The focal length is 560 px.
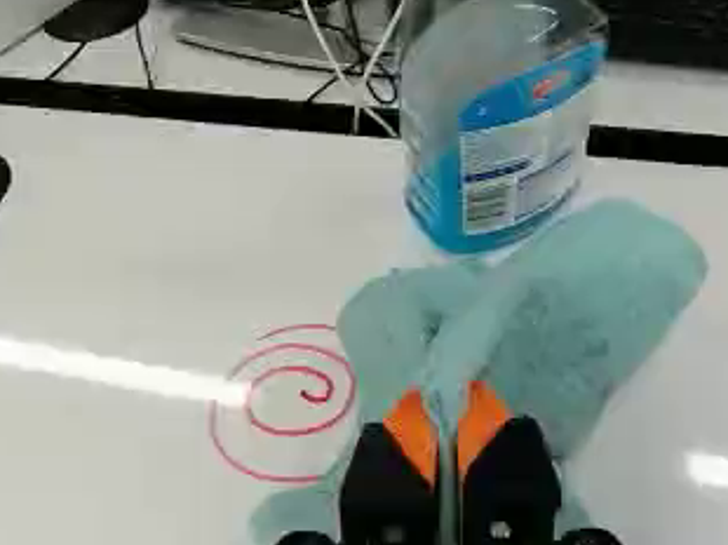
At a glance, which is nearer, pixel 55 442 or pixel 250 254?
pixel 55 442

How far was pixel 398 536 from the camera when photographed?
0.121 m

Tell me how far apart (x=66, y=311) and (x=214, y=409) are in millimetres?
115

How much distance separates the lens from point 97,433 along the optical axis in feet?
0.958

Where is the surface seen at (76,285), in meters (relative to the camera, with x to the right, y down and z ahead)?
(-0.166, 0.009, 0.353)

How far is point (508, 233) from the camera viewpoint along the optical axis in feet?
1.055

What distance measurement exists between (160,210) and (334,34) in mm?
191

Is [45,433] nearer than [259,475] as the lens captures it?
No

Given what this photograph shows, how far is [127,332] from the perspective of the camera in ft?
1.075

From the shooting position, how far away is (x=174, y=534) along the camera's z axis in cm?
25.5

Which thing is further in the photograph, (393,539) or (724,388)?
(724,388)

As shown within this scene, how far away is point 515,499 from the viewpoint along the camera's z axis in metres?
0.123

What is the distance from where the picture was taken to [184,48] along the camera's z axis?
485 mm

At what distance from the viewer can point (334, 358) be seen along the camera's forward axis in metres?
0.301

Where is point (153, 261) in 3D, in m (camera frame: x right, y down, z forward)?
(-0.124, -0.005, 0.358)

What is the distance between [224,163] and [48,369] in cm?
16.9

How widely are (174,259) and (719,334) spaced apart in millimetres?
316

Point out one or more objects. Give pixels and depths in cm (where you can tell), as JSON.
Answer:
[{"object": "clear spray bottle", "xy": [503, 78]}, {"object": "green towel", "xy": [578, 311]}, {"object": "red spiral", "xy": [292, 405], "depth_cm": 28.8}]
